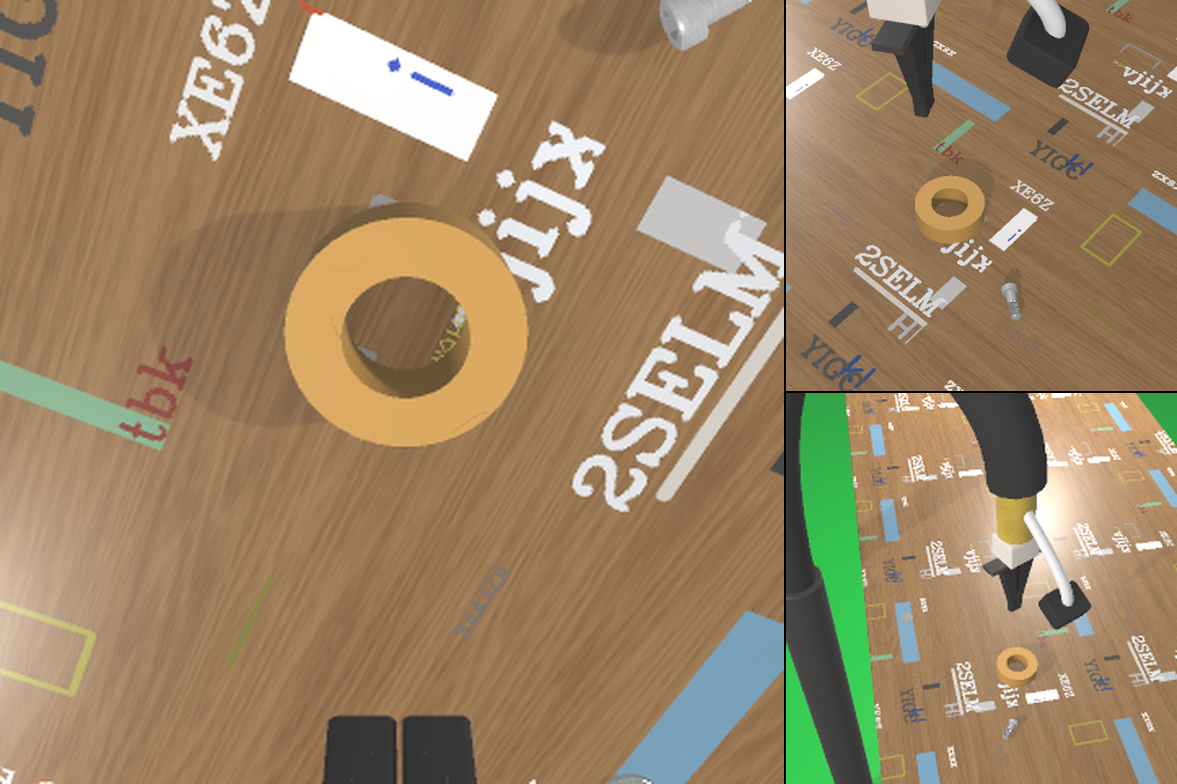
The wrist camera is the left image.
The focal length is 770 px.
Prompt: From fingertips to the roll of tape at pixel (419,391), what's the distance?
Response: 109 mm, roughly.

